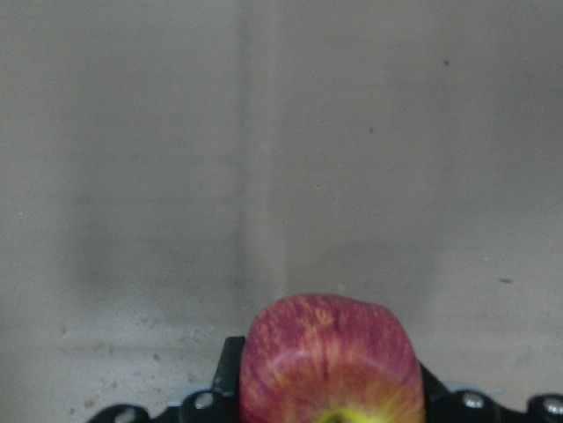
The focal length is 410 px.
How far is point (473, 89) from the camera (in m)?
0.200
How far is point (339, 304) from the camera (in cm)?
14.2
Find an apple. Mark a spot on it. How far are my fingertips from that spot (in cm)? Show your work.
Where the fingertips would meet: pixel (313, 359), depth: about 16.0 cm
Apple: pixel (327, 359), depth: about 12.3 cm
Forward = object depth - fingertip depth = 12.3 - 16.0 = -3.7 cm
Right of the fingertips: about 0.2 cm
Down from the fingertips: about -1.3 cm
Straight-line distance = sqrt(forward^2 + right^2 + down^2) = sqrt((-3.7)^2 + 0.2^2 + (-1.3)^2) = 3.9 cm
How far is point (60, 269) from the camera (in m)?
0.198
